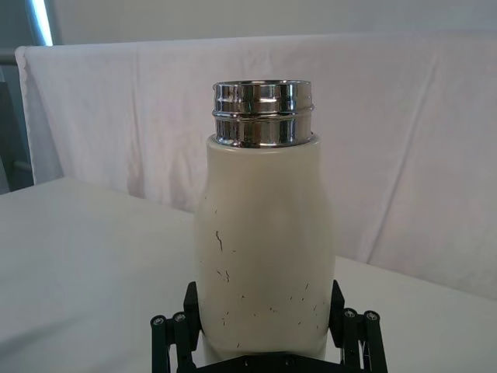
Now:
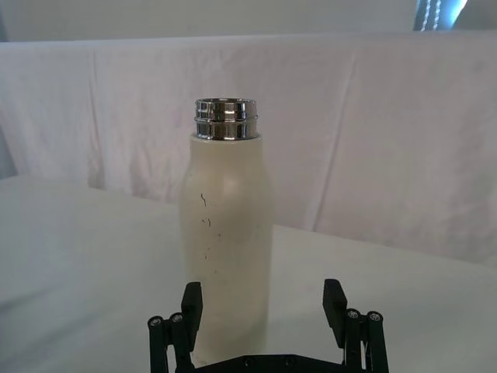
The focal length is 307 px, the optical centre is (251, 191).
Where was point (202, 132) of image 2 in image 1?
moved
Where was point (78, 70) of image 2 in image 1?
[121, 73]
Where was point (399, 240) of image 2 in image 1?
[478, 282]
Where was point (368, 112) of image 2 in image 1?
[449, 127]
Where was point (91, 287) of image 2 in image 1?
[118, 321]
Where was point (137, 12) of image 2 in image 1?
[184, 10]
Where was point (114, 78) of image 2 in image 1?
[157, 82]
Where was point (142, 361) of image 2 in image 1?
out of view
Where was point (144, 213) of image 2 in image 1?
[180, 228]
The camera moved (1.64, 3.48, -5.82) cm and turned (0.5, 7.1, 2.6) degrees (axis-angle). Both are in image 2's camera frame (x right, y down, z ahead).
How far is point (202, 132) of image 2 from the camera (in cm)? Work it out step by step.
Same point in image 1: it moved, so can't triangulate
Depth ≈ 17.9 cm
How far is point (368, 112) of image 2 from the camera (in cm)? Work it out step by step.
Same point in image 1: (449, 127)
Lens distortion: small
With the camera's turn undone = (449, 127) rotated by (-0.5, -7.1, -2.6) degrees = (396, 126)
Parallax in x = 396 - 368 = 28 px
Pixels from centre = 396 - 251 = 145 px
Depth = (focal length · move right - pixels from centre · move ahead) / parallax = (307 · 1.64 - 145 · (-5.82)) / 28 = (503.48 - (-843.9)) / 28 = 1347.38 / 28 = 48.1 cm
